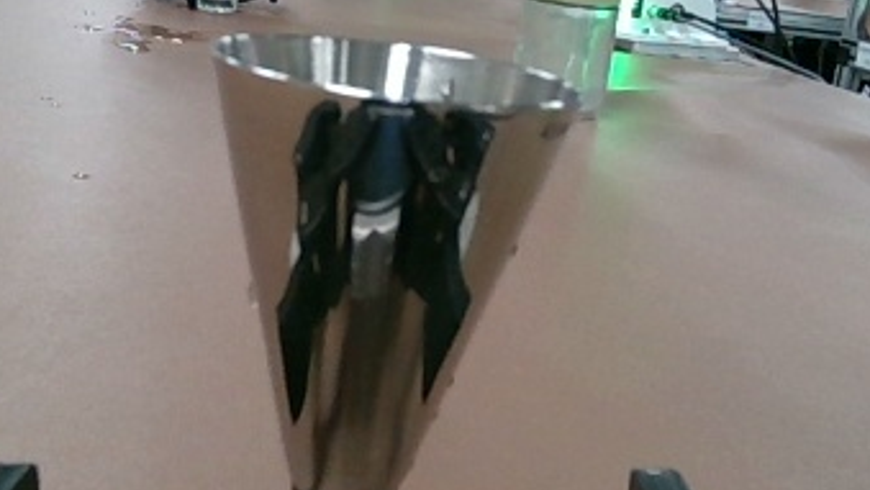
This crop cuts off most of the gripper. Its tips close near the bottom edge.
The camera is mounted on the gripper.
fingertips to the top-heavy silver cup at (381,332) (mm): 55
